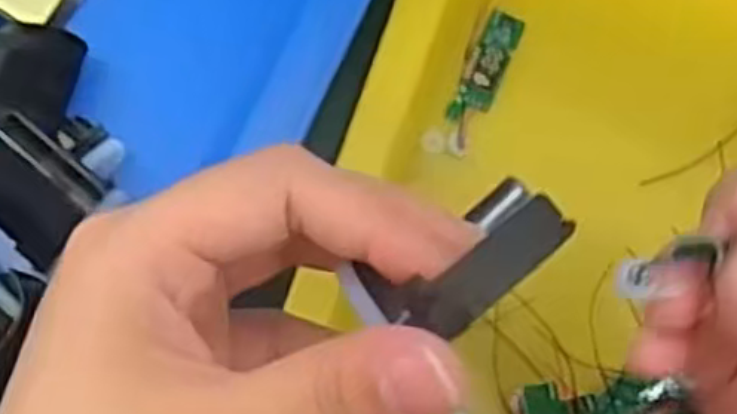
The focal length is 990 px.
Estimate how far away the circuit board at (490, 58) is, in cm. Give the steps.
Edges: (504, 10), (455, 122)
True size ≈ 4.1 cm
Apparent size = √((504 − 455)² + (122 − 10)²) = 122 px
Depth = focal length × true size / apparent size = 990 × 4.1 / 122 = 33.3 cm
